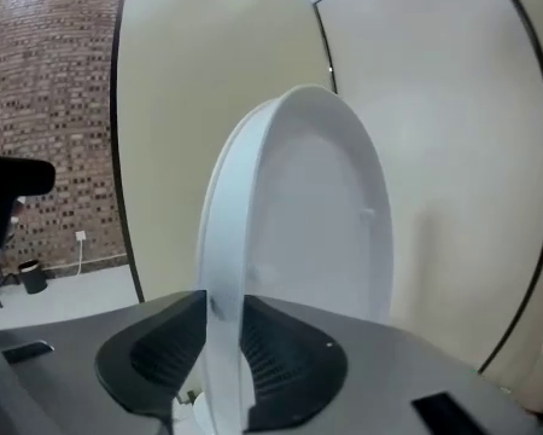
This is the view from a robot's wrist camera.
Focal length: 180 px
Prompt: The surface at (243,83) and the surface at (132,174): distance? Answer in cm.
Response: They're about 36.7 cm apart.

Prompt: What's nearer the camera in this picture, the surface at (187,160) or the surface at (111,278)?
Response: The surface at (187,160) is closer.

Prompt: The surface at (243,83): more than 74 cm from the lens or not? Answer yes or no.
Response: no

